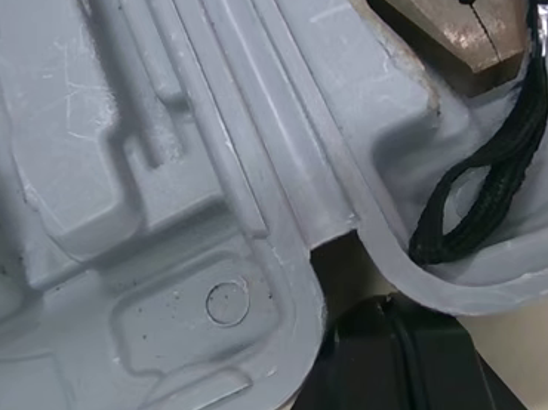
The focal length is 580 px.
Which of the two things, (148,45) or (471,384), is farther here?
(148,45)

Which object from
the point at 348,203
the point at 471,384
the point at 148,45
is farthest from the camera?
the point at 148,45

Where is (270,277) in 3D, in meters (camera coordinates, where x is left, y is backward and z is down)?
(0.000, -0.086, 0.011)

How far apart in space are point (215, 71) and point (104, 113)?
2.1cm

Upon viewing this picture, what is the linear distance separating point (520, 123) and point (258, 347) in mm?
54

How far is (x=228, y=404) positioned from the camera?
0.08 metres

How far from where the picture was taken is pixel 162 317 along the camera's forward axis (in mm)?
102

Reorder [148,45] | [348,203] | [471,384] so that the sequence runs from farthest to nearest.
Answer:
1. [148,45]
2. [348,203]
3. [471,384]

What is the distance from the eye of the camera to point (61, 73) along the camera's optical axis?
0.11 metres

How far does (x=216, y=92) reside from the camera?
100 millimetres

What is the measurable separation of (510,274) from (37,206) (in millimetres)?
77

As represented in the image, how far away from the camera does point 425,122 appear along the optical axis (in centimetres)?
9.2

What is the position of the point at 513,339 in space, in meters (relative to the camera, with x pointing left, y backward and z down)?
(-0.038, -0.088, 0.021)

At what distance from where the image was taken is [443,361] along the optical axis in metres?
0.07

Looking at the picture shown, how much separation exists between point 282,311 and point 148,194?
33mm

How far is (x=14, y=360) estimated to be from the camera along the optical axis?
0.11 metres

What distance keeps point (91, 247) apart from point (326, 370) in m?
0.05

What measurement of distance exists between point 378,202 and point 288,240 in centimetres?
1.5

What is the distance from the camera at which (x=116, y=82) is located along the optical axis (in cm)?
11.0

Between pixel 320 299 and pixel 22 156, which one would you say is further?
pixel 22 156

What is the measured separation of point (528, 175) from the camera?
92 millimetres

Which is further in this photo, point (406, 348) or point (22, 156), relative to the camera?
point (22, 156)

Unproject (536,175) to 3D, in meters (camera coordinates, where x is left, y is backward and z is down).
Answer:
(-0.042, -0.091, -0.005)
